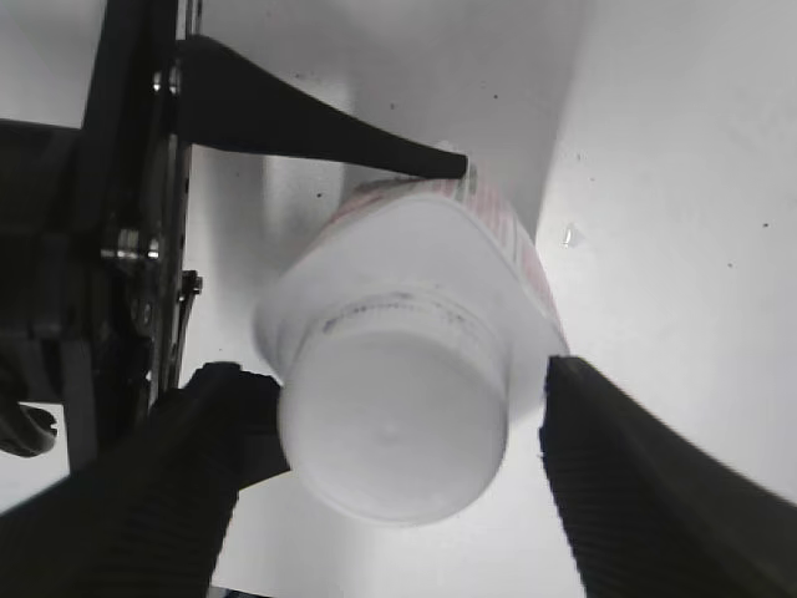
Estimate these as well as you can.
Q1. Is the cap's width under 72 mm?
A1. Yep

Q2. Range to the cap? (Unit: mm)
A2. 106 mm

